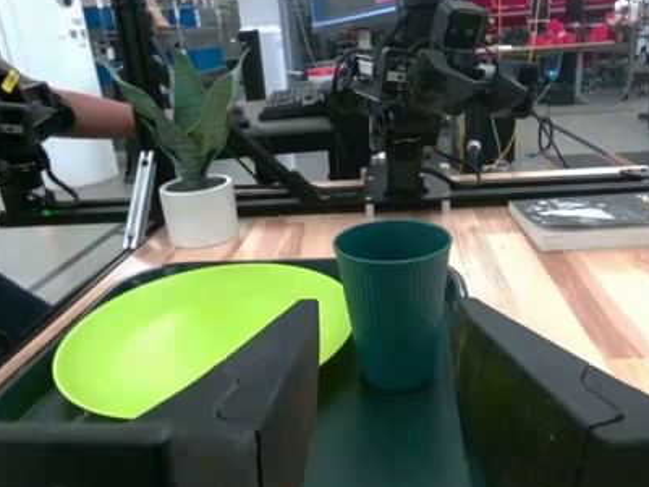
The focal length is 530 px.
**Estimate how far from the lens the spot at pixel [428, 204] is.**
~74.6 centimeters

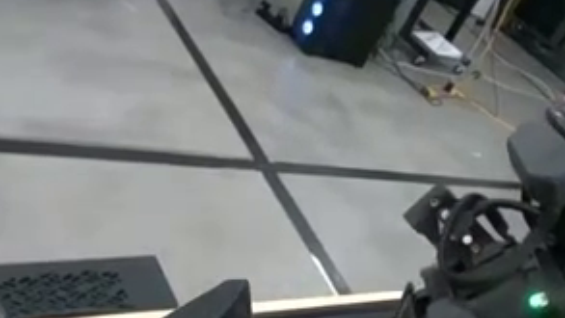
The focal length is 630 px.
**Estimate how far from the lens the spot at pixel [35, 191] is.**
~183.0 centimeters

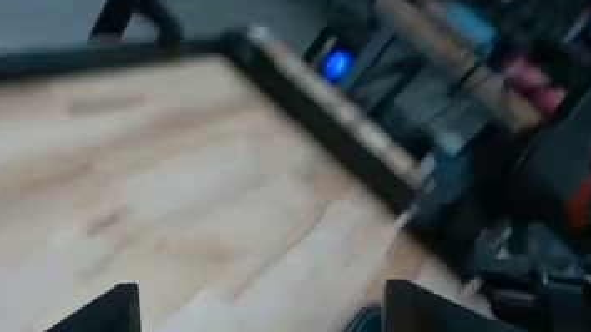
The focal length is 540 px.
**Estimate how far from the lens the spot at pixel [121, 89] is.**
~50.3 centimeters

